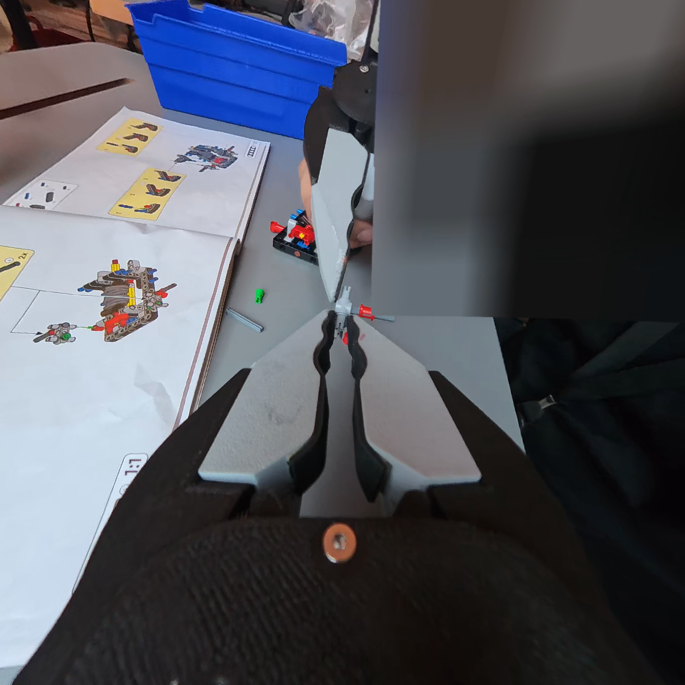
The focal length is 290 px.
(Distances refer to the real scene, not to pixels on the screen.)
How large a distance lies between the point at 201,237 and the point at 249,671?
0.272m

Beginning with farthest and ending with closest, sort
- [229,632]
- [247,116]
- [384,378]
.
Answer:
[247,116], [384,378], [229,632]

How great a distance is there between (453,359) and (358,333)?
15.5 centimetres

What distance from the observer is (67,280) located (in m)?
0.204

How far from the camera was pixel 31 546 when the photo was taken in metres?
0.123

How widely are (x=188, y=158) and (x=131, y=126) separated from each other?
0.099 m

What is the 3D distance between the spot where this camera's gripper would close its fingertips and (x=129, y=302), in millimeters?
158

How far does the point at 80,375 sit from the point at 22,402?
27 mm

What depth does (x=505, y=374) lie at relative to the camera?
243mm

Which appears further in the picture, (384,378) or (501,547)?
(384,378)

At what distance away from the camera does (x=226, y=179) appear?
0.338 metres

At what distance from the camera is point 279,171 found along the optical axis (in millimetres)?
386

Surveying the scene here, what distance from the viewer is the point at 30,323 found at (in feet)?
0.593

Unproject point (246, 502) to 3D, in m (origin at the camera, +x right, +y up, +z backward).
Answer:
(-0.020, -0.034, -0.061)

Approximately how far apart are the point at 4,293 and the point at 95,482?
0.489 feet

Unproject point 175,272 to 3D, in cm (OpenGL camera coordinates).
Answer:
(-13.0, 5.5, -22.4)

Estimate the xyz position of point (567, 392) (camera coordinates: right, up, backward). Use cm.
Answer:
(20.1, -4.4, -25.7)

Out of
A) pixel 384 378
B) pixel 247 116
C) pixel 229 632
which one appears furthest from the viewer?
pixel 247 116

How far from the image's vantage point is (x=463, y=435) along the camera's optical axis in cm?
7.3

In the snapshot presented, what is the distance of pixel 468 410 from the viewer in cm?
8.0

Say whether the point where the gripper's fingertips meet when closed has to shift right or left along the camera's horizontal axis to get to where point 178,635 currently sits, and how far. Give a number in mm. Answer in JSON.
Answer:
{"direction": "left", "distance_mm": 23}

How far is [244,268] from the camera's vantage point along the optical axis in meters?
0.259

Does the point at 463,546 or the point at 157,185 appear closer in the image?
the point at 463,546

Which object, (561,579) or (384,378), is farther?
(384,378)

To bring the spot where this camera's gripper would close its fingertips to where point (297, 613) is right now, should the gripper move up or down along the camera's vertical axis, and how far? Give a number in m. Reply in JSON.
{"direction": "down", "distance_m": 0.055}

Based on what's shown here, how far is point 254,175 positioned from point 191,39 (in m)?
0.206

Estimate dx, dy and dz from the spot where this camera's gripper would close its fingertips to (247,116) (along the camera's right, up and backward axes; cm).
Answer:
(-14.6, 33.5, -29.1)
